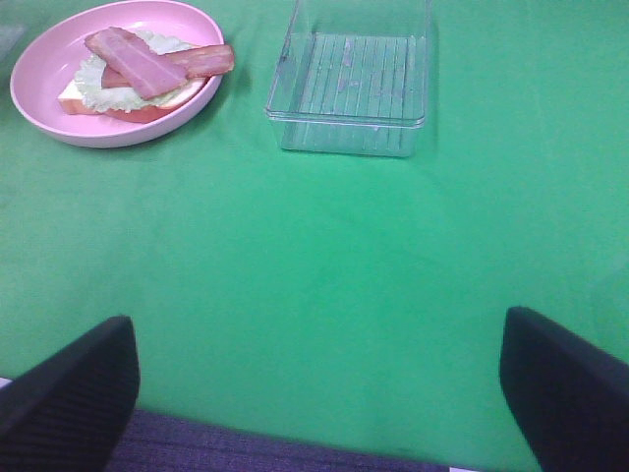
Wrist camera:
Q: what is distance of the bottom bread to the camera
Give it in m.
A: 0.450 m
